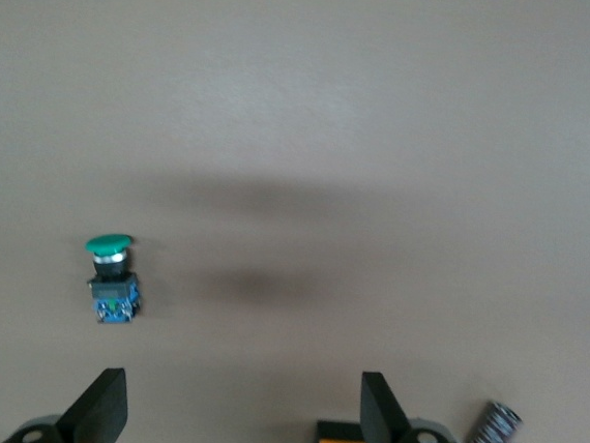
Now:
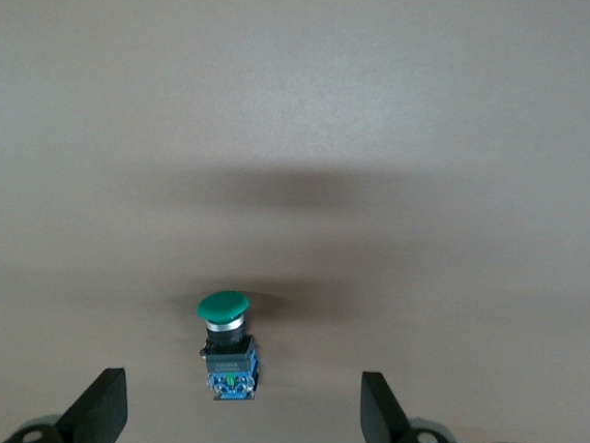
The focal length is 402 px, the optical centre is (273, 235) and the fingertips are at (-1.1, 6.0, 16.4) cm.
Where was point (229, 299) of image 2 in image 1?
[114, 237]
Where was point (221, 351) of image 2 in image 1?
[105, 280]
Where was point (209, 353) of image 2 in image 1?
[95, 282]
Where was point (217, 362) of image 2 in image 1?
[101, 290]
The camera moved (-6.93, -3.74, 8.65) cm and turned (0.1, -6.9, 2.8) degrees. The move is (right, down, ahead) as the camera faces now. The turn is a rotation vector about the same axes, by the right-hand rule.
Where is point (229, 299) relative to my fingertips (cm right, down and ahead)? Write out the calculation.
In image 1: (114, 237)
Lens distortion: small
With the camera's turn undone = (114, 237) rotated by (-0.1, 6.9, -2.8) degrees = (168, 244)
Disparity in x = 168 - 229 = -61 px
Pixels from centre = 168 - 273 = -105 px
Depth = (focal length × move right - pixels from centre × move ahead) / disparity = (402 × (-6.93) - (-105) × 8.65) / (-61) = (-2785.86 - (-908.25)) / (-61) = -1877.61 / (-61) = 30.8 cm
Right of the camera = (x - centre x) × depth / focal length = (229 - 273) × 30.8 / 402 = -3.4 cm
Down from the camera = (y - centre y) × depth / focal length = (299 - 235) × 30.8 / 402 = 4.9 cm
Offset = (right, down, depth) - fingertips = (-3.4, 4.9, 30.8) - (-1.1, 6.0, 16.4) = (-2.3, -1.1, 14.4) cm
Between the fingers? no
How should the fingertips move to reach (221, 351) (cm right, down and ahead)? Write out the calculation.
In image 1: (105, 280)
Lens distortion: small
With the camera's turn undone = (105, 280) rotated by (-0.1, 6.9, -2.8) degrees = (162, 286)
Disparity in y = 286 - 351 = -65 px
Pixels from centre = 286 - 235 = 51 px
Depth = (focal length × move down - pixels from centre × move ahead) / disparity = (402 × (-3.74) - 51 × 8.65) / (-65) = (-1503.48 - 441.15) / (-65) = -1944.63 / (-65) = 29.9 cm
Right of the camera = (x - centre x) × depth / focal length = (221 - 273) × 29.9 / 402 = -3.9 cm
Down from the camera = (y - centre y) × depth / focal length = (351 - 235) × 29.9 / 402 = 8.6 cm
Offset = (right, down, depth) - fingertips = (-3.9, 8.6, 29.9) - (-1.1, 6.0, 16.4) = (-2.8, 2.6, 13.5) cm
Between the fingers? no
